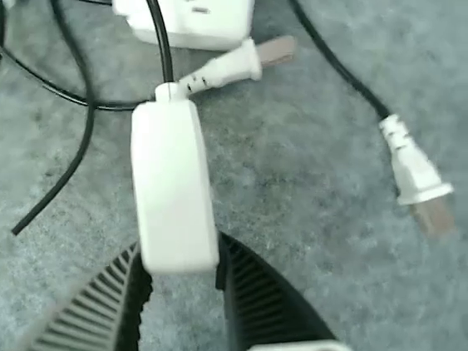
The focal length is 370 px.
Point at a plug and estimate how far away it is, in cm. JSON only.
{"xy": [422, 188], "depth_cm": 14.9}
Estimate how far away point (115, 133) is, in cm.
17.0
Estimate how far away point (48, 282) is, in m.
0.17
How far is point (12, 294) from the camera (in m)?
0.17
